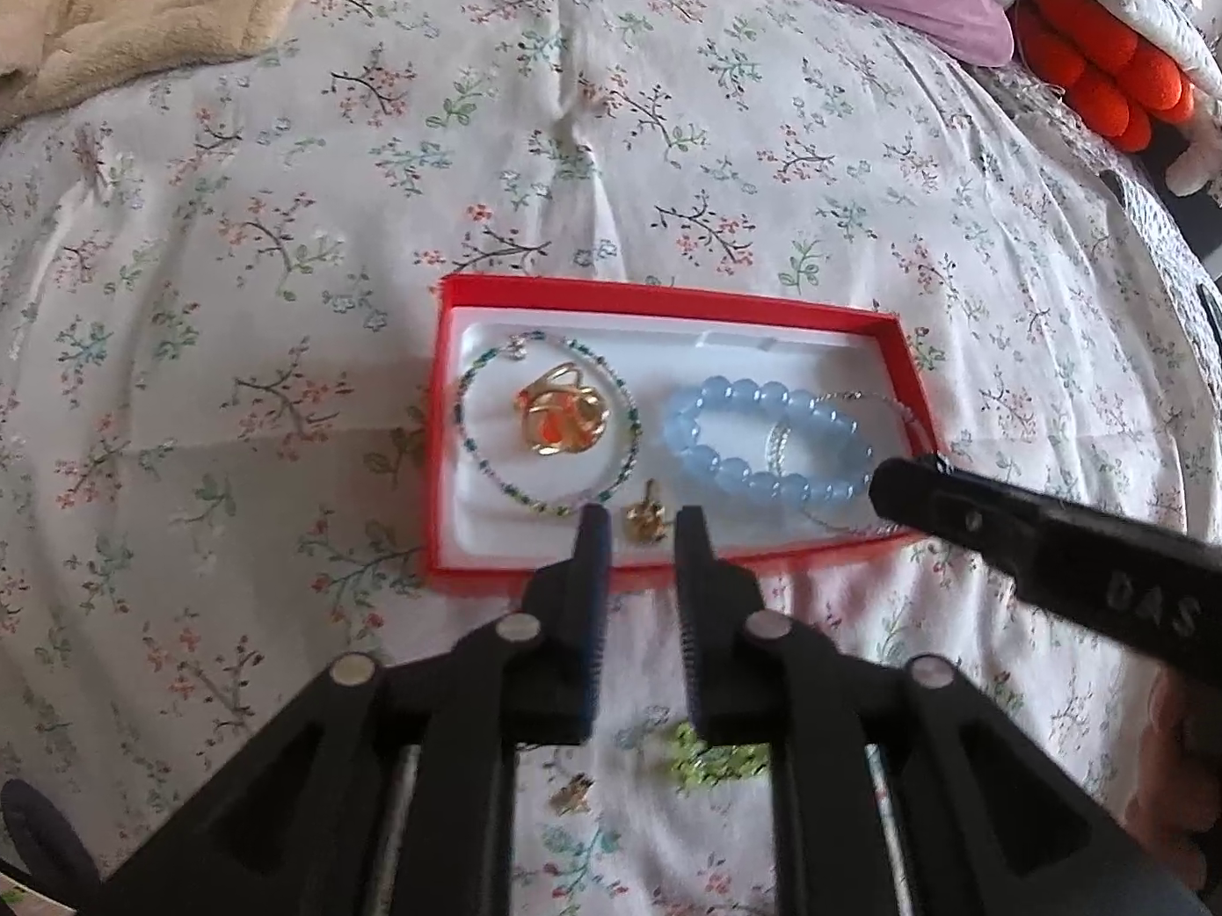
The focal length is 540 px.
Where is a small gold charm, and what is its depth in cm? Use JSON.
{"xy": [562, 416], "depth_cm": 16.4}
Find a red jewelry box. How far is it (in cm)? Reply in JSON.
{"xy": [508, 293], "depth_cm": 17.1}
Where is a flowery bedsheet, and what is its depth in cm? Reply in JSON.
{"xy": [195, 345], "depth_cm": 17.7}
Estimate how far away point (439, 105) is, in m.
0.263
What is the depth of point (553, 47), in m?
0.276
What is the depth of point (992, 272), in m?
0.332
